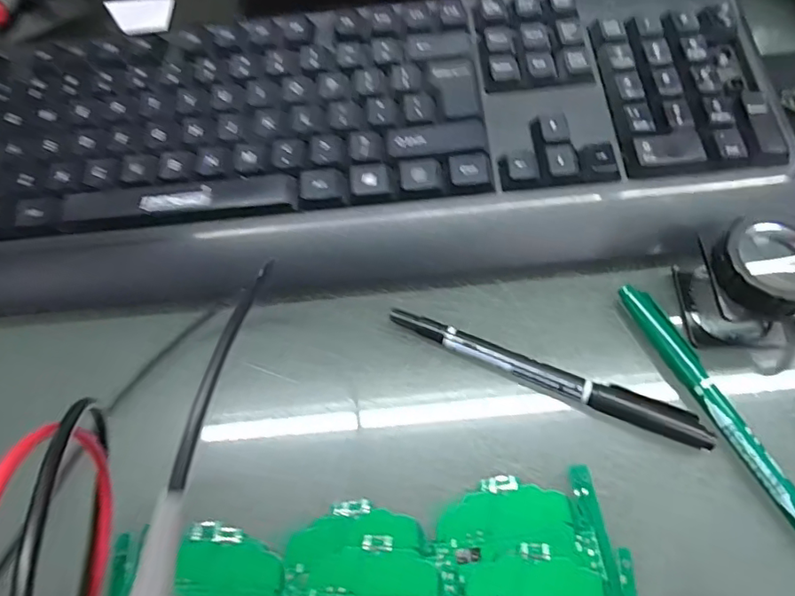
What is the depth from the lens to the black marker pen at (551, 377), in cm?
23.5
